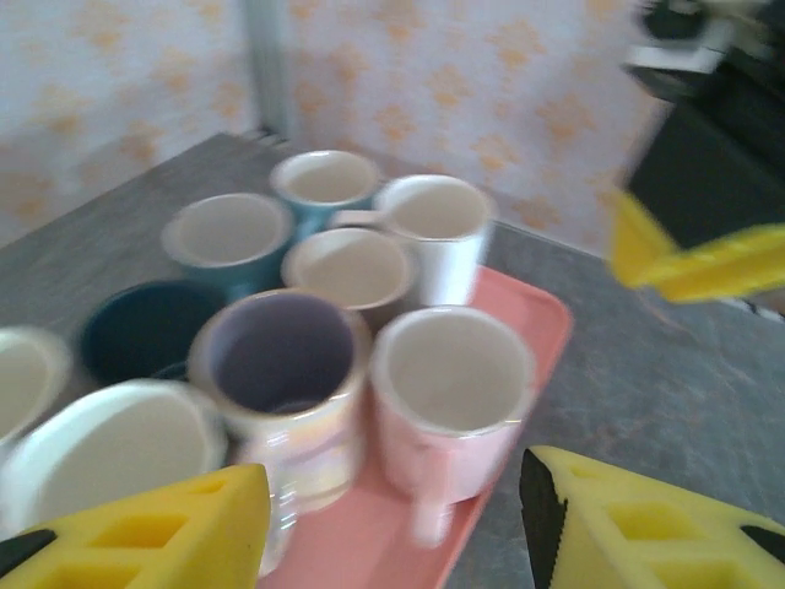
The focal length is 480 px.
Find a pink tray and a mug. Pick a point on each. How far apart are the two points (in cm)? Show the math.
Pink tray: pixel (352, 545), depth ≈ 28.7 cm
Mug: pixel (450, 368), depth ≈ 28.3 cm
Difference in the image plane ≈ 12.2 cm
Depth difference = 28.7 - 28.3 = 0.4 cm
Straight-line distance = √(difference in the image plane² + depth difference²) = √(12.2² + 0.4²) = 12.2 cm
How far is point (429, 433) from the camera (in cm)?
21.9
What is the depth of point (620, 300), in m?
0.456
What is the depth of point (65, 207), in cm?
51.9
